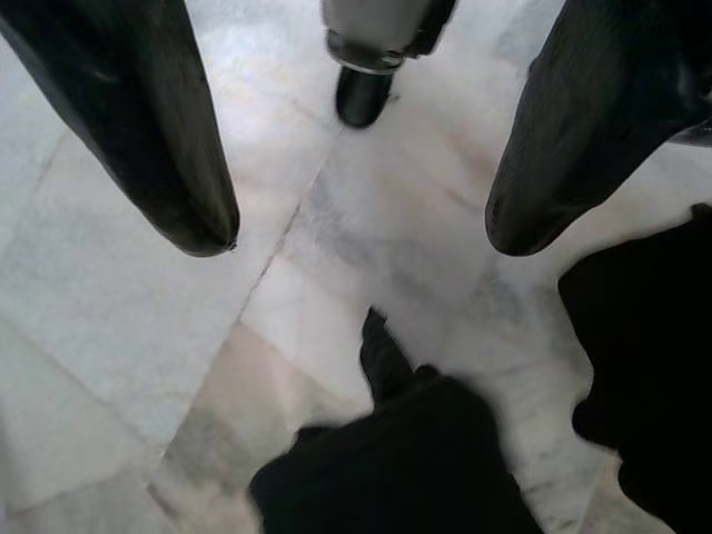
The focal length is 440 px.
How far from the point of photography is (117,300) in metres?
0.617

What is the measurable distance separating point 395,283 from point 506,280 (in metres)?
0.162

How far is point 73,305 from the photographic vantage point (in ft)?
2.018

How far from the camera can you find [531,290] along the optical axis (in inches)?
25.27

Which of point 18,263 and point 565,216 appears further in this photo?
point 18,263

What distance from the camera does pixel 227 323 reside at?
2.050ft

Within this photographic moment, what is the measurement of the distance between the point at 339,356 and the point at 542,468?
37.1cm

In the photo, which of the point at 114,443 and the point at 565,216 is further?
the point at 114,443

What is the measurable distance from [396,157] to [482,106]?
0.441 ft

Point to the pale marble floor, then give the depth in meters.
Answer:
[132,368], 0.629 meters

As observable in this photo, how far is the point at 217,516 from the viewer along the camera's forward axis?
665mm

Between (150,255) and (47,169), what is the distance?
0.569 ft

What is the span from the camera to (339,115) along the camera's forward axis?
590 millimetres

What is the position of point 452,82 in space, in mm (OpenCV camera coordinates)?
(129, -256, 589)

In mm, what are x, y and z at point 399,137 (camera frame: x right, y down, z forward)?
(60, -185, 598)

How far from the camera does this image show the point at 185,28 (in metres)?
0.085

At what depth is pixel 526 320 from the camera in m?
0.648
